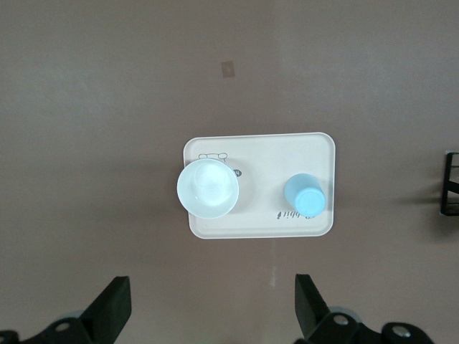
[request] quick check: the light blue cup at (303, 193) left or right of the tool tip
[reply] right
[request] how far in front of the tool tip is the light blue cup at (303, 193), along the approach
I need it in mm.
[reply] 323mm
